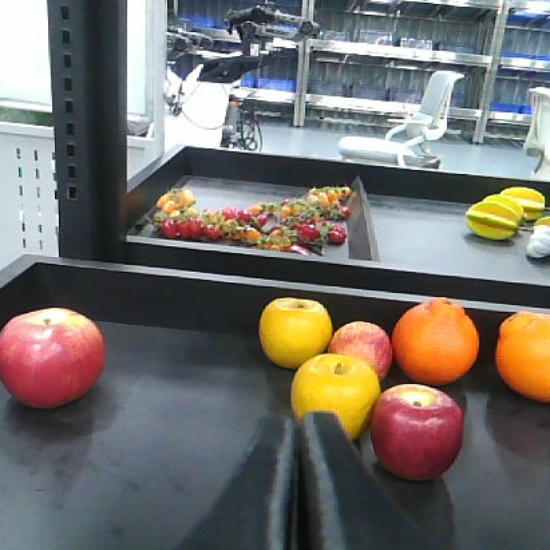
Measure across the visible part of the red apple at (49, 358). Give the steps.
Real size ~ 9.3 cm
Edge pixels: (49, 308), (49, 407)
Size in pixels = 407 - 308 = 99 px
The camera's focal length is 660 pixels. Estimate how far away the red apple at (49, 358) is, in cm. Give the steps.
Depth = focal length * real size / size in pixels = 660 * 9.3 / 99 = 62.0 cm
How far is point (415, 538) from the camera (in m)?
0.08
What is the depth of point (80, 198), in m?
0.81
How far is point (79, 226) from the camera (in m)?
0.82
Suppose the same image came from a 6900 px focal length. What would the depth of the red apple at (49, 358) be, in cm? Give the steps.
Depth = focal length * real size / size in pixels = 6900 * 9.3 / 99 = 648.2 cm
